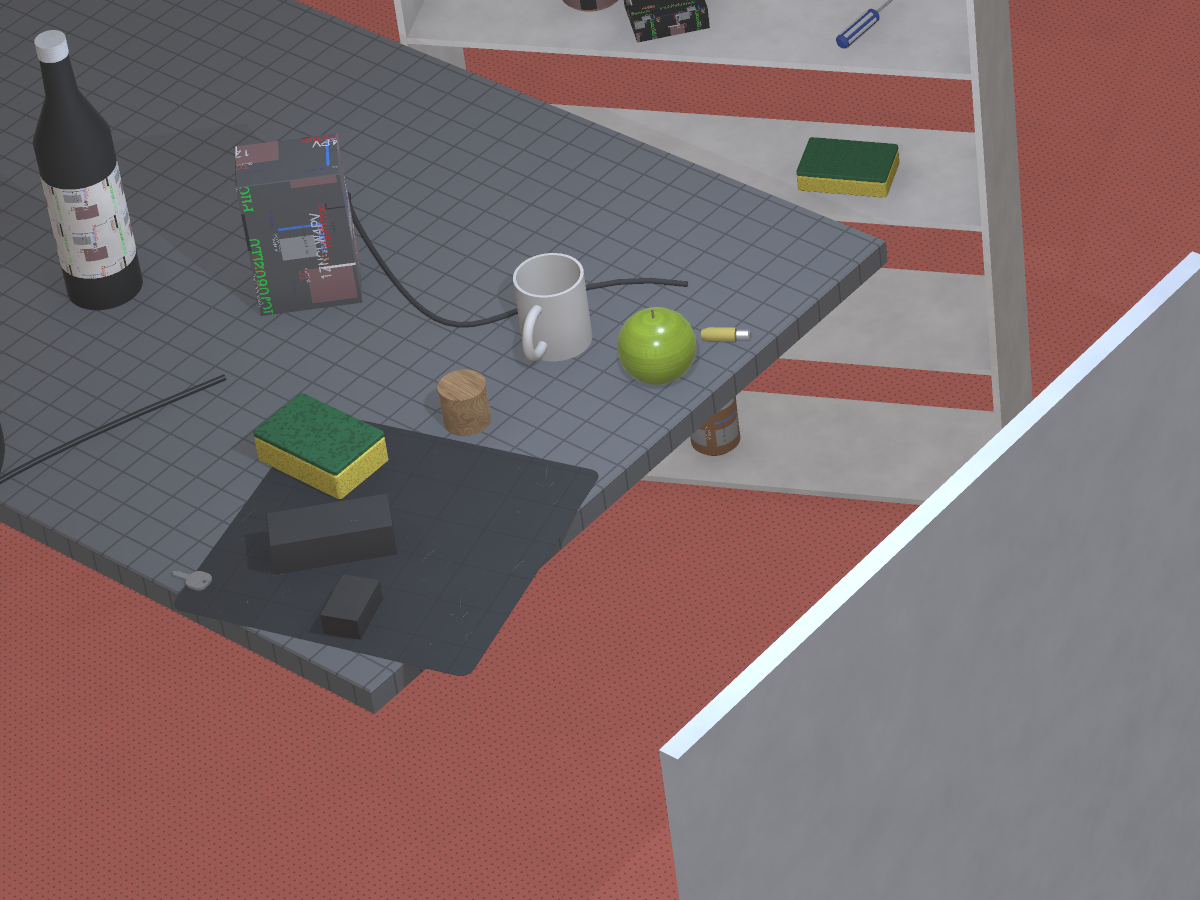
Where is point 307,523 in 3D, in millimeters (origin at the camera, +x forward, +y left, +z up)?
(4258, 268, -67)

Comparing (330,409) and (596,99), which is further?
(596,99)

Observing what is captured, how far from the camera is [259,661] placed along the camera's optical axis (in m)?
5.559

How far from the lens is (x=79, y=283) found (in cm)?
457.6

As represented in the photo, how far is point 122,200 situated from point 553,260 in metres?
0.434

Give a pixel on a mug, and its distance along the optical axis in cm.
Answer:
(552, 307), 441.3 cm

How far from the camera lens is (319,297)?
4548 mm

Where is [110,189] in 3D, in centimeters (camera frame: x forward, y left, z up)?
(451.6, 47.5, 25.3)

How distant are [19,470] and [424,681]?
1.173 metres

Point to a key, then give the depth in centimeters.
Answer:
(195, 579), 426.6 centimeters

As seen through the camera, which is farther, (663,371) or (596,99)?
(596,99)

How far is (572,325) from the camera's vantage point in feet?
14.550

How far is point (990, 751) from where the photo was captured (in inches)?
168.29

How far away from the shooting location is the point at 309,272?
4528 millimetres

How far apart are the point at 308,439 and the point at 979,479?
0.665 meters

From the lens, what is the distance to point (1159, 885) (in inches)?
183.74

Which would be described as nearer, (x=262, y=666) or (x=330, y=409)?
(x=330, y=409)

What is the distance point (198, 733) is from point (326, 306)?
105.4cm

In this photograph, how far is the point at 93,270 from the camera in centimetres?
456.0
